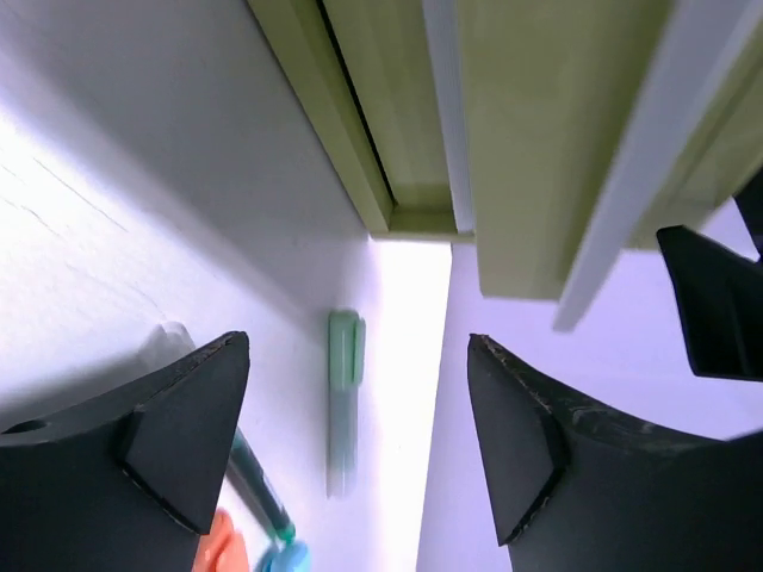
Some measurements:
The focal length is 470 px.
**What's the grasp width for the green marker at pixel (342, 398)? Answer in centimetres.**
1.8 cm

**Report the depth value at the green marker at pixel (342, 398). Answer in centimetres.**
28.1 cm

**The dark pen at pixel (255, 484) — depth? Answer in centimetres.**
19.1 cm

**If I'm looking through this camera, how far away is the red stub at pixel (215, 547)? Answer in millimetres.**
151 mm

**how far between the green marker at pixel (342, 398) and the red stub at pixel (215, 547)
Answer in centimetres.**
13.6 cm

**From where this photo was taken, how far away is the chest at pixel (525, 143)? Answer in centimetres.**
16.5 cm

